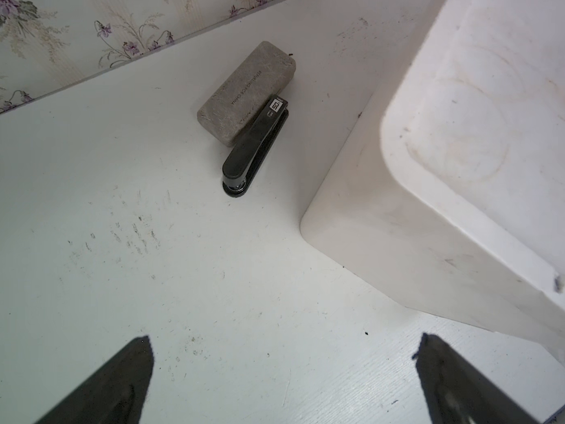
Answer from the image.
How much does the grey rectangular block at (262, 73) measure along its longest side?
Around 0.162 m.
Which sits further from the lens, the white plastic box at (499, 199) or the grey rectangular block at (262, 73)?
The grey rectangular block.
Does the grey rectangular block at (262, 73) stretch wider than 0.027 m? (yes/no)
Yes.
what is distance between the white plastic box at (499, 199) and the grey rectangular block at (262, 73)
Around 0.355 m.
